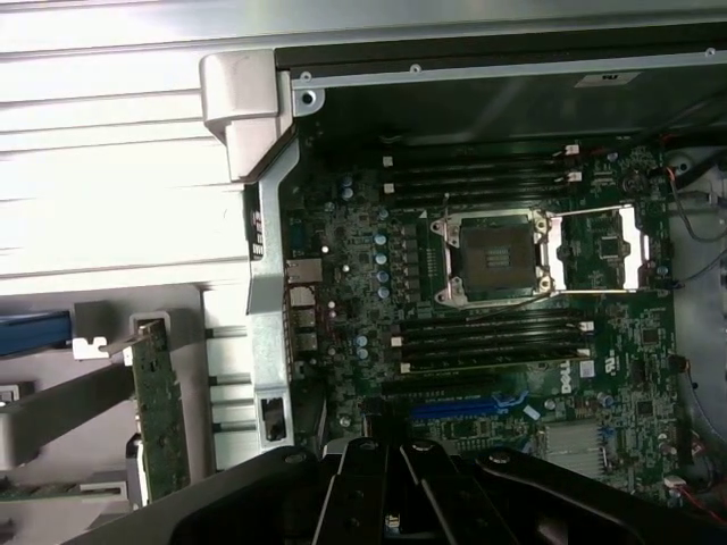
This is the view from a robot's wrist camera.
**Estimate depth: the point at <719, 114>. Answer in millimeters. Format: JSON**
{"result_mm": 307}

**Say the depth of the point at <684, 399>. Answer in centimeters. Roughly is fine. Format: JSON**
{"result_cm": 36}

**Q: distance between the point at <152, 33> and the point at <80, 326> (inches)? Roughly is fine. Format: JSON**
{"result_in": 10}

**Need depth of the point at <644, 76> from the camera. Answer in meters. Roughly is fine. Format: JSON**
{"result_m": 0.24}

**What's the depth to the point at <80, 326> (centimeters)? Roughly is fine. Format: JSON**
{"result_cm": 33}

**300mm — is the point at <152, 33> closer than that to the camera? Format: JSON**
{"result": false}

